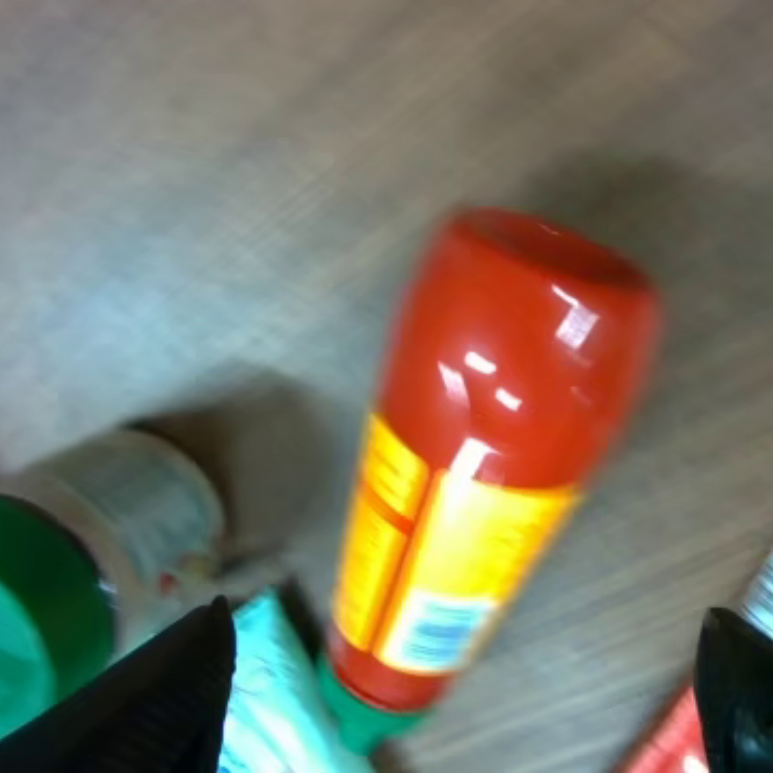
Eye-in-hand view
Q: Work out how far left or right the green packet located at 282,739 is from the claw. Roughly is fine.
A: 6 centimeters to the left
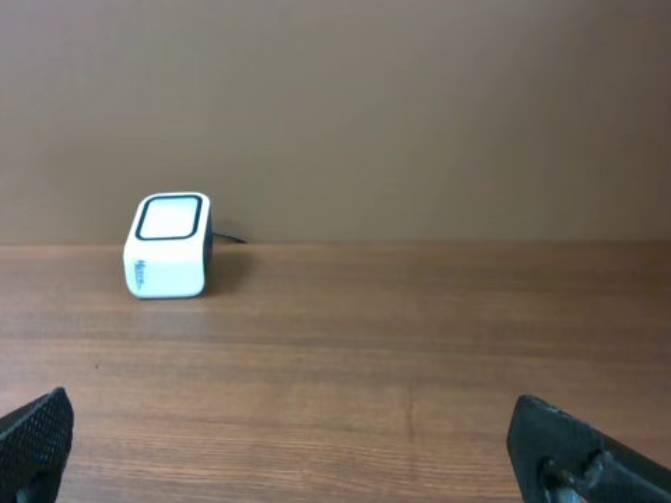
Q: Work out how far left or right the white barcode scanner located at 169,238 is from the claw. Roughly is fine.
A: 14 centimeters to the left
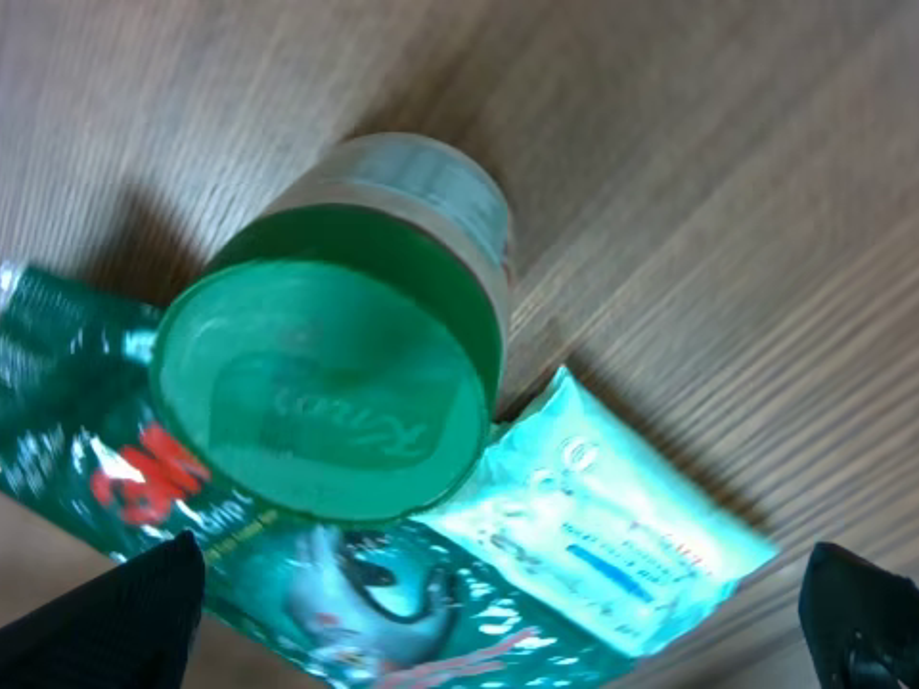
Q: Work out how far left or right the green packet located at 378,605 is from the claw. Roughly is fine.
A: 5 centimeters to the left
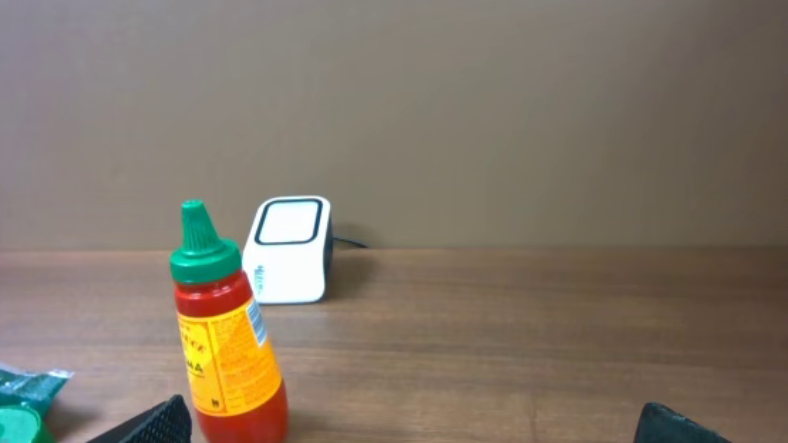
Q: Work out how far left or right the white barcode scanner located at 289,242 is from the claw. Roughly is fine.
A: 14 centimeters to the left
